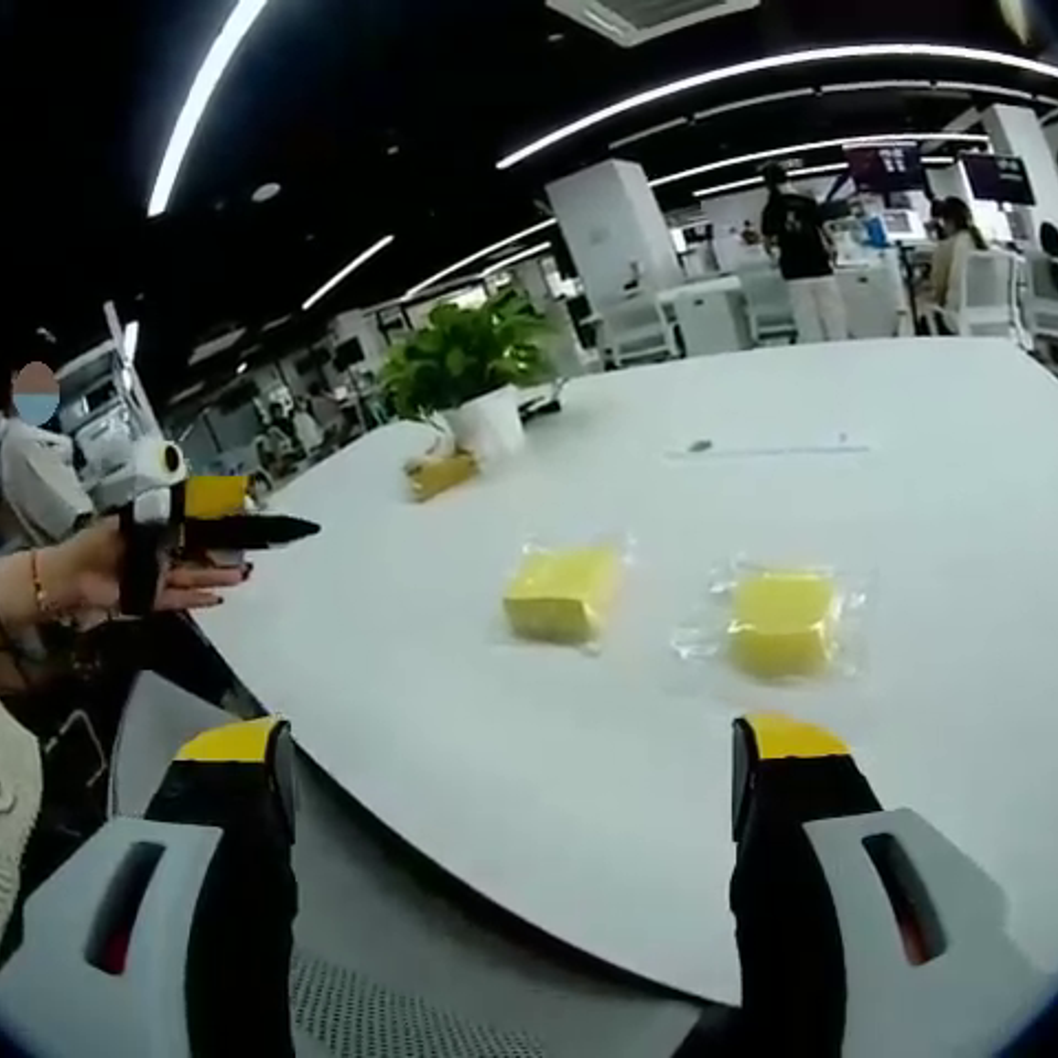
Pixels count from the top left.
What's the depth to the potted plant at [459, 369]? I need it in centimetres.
75.7 cm
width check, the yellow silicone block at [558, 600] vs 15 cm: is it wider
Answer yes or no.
No
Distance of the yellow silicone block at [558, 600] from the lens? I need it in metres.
0.383 m
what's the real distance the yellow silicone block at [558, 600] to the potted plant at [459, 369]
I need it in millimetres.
510 mm
